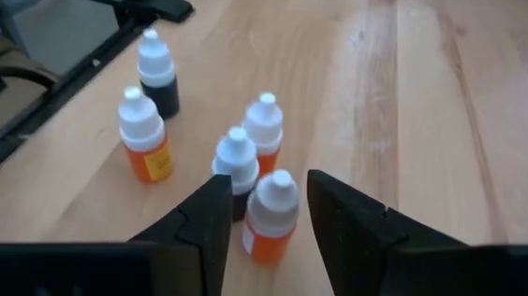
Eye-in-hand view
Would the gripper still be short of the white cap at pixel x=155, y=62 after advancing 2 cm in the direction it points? yep
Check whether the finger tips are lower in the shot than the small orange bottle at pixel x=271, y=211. nope
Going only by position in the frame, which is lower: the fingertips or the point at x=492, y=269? the point at x=492, y=269
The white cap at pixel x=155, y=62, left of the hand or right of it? left
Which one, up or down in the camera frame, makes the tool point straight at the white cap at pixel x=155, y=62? up
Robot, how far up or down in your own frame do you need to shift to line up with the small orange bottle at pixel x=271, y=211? down by 0.4 cm
